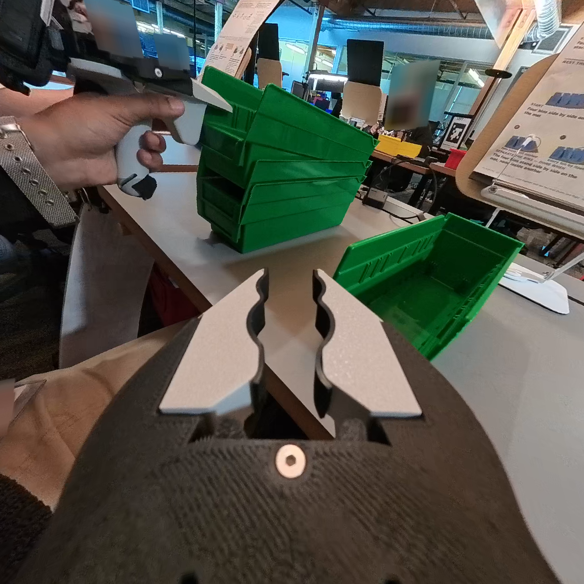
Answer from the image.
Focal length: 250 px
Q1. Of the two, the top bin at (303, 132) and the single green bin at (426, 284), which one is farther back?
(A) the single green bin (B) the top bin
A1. (A)

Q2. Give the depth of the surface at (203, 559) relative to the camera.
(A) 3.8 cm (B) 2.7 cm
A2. (A)

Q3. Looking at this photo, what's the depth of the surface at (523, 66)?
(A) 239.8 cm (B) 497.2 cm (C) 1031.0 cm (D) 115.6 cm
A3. (B)

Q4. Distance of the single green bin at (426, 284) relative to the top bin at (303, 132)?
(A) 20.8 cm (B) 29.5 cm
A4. (B)

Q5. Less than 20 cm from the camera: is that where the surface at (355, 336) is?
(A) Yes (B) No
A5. (A)

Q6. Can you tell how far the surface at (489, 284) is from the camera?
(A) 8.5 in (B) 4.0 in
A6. (A)

